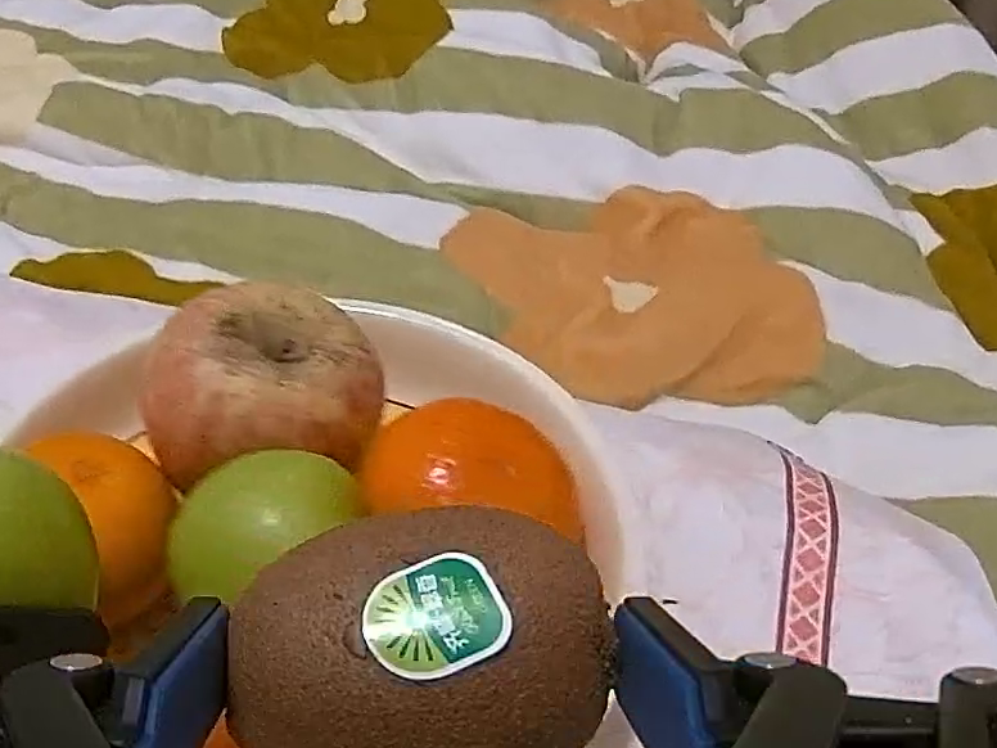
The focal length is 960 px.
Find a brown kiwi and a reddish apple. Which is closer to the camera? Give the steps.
Brown kiwi: pixel (420, 665), depth ≈ 12.1 cm
Reddish apple: pixel (260, 382), depth ≈ 24.9 cm
Depths: 12.1 < 24.9
Closer: brown kiwi
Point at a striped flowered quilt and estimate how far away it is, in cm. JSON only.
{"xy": [401, 112], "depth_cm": 80.5}
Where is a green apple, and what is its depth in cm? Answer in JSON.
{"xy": [260, 517], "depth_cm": 21.4}
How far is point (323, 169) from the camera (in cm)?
76.5
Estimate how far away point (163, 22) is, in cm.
96.4
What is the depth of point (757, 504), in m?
0.298
